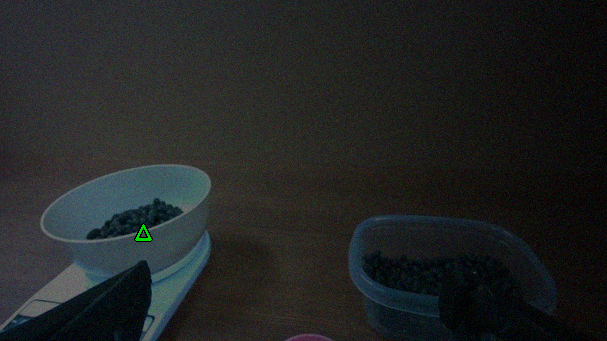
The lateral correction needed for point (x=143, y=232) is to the left.
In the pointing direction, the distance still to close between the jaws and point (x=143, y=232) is 15.0 cm.
